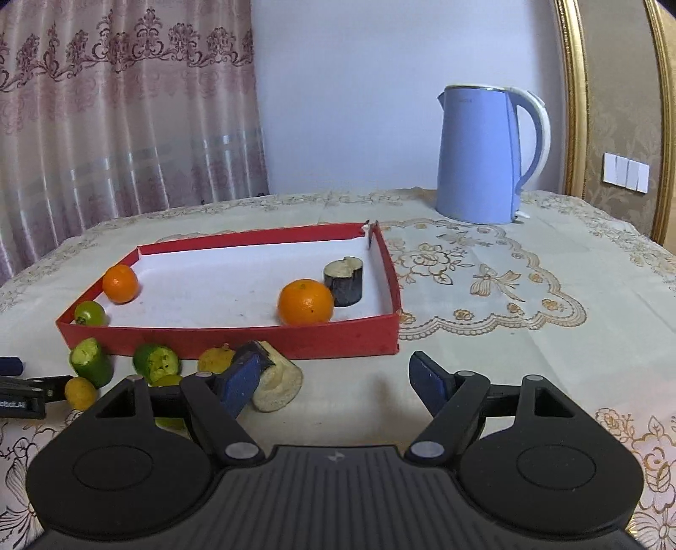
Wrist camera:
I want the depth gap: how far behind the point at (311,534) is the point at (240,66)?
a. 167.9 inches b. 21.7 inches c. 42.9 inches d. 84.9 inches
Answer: c. 42.9 inches
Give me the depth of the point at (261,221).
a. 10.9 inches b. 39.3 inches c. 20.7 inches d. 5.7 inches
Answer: c. 20.7 inches
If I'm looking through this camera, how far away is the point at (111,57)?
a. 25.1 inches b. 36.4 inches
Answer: a. 25.1 inches
